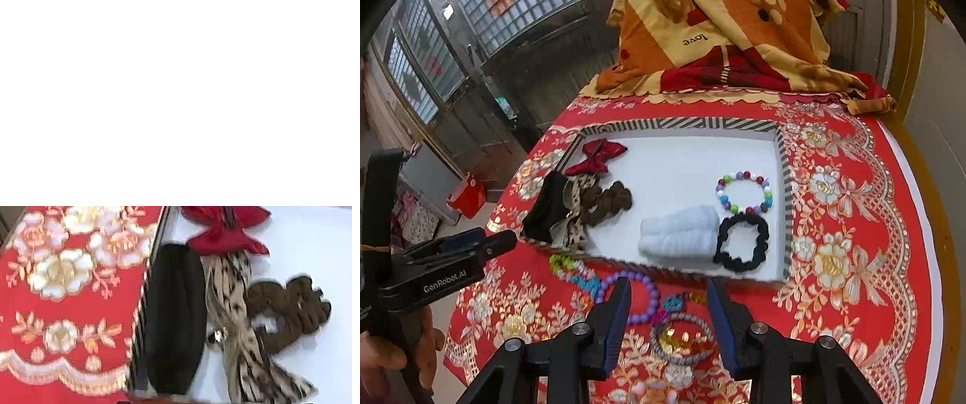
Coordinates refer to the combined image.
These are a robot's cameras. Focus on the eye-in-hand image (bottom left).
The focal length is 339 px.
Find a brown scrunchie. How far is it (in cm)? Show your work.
Position in the image: (290, 312)
Edge pixels: (274, 281), (301, 336)
Apparent size = sqrt((301 - 274)^2 + (336 - 281)^2) = 61 px
True size ≈ 4.6 cm
Distance = focal length * true size / apparent size = 339 * 4.6 / 61 = 25.6 cm
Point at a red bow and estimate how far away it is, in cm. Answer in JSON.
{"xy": [224, 224], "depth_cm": 26.9}
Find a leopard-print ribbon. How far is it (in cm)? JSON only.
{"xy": [246, 351], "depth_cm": 22.7}
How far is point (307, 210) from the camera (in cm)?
32.0
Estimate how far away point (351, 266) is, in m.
0.29
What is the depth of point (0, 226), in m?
1.06
